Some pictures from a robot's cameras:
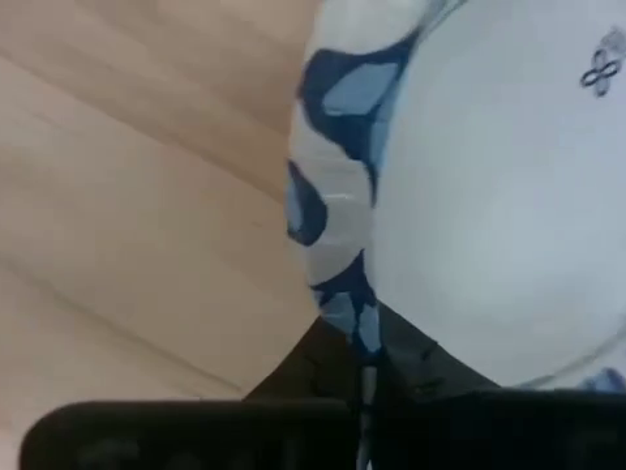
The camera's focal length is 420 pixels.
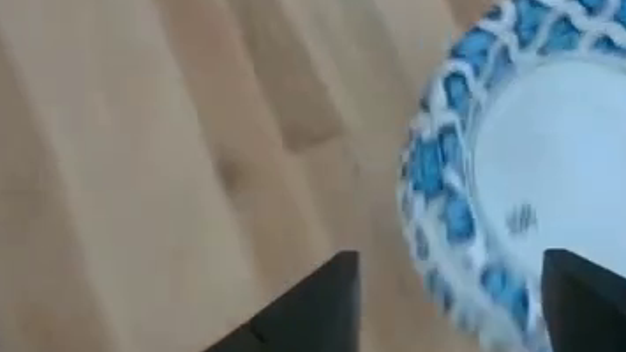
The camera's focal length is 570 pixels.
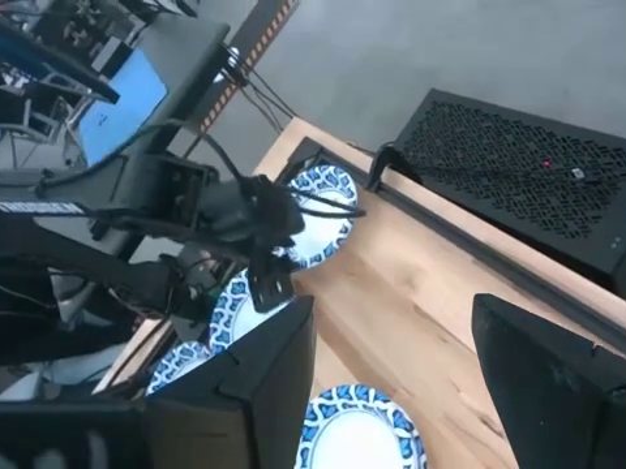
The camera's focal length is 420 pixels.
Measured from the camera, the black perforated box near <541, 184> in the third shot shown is 78 cm away.
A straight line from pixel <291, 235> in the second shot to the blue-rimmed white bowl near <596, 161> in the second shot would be 17 cm long.
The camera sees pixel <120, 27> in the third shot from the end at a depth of 11 cm.
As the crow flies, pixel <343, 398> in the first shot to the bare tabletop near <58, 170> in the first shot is 11 cm.
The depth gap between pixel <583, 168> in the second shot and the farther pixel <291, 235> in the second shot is 7 cm.
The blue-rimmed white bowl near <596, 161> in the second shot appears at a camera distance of 26 cm.
